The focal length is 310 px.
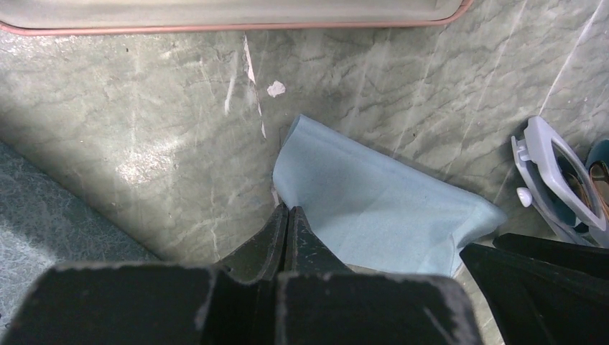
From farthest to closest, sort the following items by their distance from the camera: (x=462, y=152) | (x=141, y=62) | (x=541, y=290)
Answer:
1. (x=462, y=152)
2. (x=541, y=290)
3. (x=141, y=62)

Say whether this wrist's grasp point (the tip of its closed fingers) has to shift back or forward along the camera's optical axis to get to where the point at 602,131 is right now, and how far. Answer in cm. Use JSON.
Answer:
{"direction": "forward", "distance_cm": 2.8}

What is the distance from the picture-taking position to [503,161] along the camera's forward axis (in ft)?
0.559

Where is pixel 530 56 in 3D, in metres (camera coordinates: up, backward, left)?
(0.057, -0.147, -0.109)

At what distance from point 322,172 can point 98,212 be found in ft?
0.325

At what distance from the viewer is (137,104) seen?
0.119m

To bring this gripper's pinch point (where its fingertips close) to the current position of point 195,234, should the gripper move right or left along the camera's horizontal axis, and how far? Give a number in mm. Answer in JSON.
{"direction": "left", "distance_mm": 45}

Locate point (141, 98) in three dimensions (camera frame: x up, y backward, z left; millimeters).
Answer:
(29, -118, 62)

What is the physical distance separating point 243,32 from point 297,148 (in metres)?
0.051

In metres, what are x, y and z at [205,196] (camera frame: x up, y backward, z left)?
(-0.010, -0.141, 0.044)

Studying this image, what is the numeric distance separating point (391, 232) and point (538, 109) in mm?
101

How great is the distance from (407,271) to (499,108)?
10.4cm

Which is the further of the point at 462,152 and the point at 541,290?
the point at 462,152

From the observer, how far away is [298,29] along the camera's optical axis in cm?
12.0

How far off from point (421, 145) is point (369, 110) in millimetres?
35

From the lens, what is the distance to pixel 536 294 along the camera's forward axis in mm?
140

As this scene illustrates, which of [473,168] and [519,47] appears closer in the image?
[519,47]

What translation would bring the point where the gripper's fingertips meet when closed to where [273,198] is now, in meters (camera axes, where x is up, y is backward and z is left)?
(0.006, 0.001, 0.008)

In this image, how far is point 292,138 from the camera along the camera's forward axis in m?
0.135

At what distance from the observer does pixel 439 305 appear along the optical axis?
0.103 ft

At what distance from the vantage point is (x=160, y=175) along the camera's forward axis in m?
0.132

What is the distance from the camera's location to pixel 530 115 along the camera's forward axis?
6.35 inches

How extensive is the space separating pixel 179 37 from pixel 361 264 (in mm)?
144

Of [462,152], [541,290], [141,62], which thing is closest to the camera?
[141,62]

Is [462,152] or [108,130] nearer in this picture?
[108,130]

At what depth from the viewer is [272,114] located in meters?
0.132

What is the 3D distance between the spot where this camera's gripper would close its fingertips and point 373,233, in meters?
0.050
